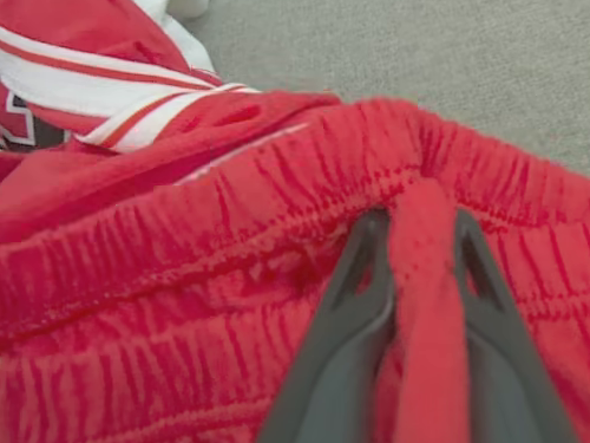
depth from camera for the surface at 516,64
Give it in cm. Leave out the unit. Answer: 23.5
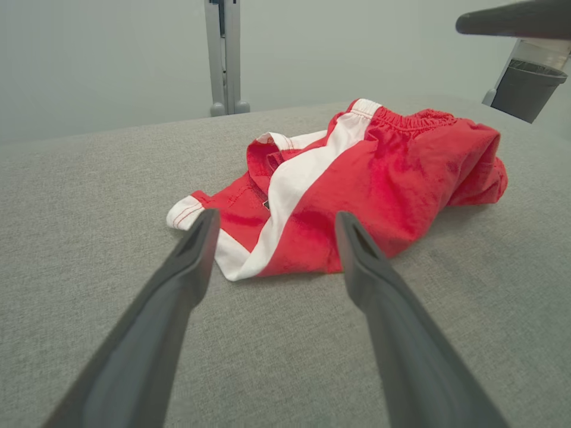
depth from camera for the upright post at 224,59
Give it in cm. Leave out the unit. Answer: 69.6
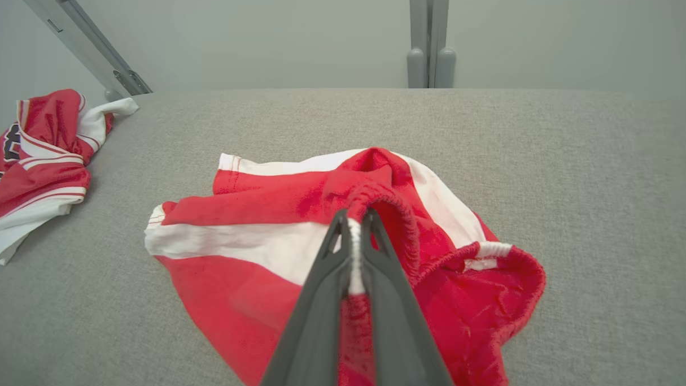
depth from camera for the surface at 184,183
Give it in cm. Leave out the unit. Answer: 31.8
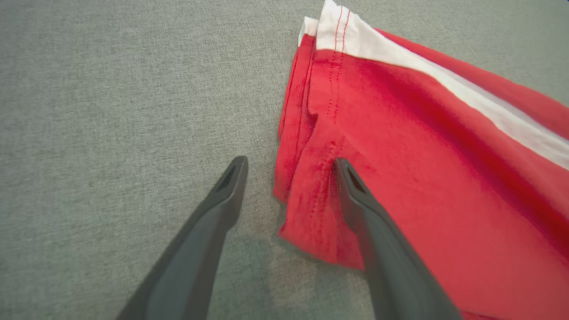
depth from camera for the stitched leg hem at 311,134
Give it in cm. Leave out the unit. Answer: 12.0
